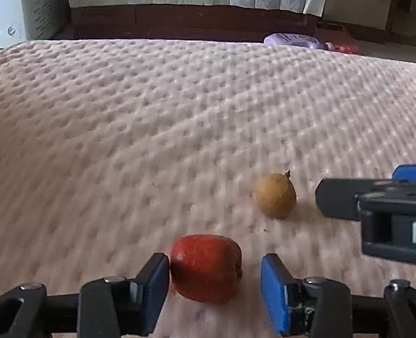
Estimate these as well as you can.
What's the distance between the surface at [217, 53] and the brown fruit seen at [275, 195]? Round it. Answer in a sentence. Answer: Measured point to point, the surface at [217, 53] and the brown fruit seen at [275, 195] are 0.25 m apart.
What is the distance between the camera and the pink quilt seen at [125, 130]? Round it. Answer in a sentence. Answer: In this image, the depth of the pink quilt seen at [125, 130] is roughly 0.29 m.
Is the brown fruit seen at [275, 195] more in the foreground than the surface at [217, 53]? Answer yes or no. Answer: yes
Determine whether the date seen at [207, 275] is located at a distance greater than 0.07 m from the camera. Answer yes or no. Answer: yes
